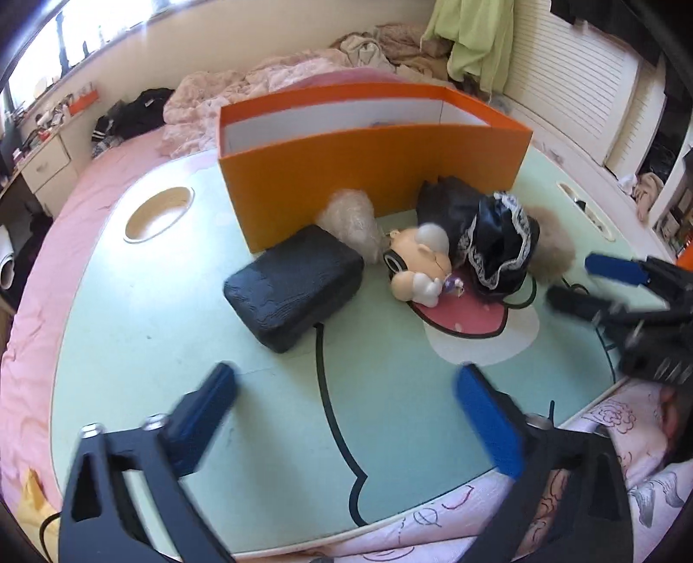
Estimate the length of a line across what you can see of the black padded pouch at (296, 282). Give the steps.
True size: about 5.8 cm
Endpoints: (245, 324), (344, 244)
Size in pixels = sqrt((344 - 245)^2 + (324 - 244)^2) = 127 px
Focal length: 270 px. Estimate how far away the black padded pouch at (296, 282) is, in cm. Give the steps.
Depth = focal length * true size / size in pixels = 270 * 5.8 / 127 = 12.3 cm
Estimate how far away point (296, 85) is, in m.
0.33
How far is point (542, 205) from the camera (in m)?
0.20
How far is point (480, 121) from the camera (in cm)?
19.7
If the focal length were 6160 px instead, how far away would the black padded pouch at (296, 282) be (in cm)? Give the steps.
Depth = focal length * true size / size in pixels = 6160 * 5.8 / 127 = 281.3 cm
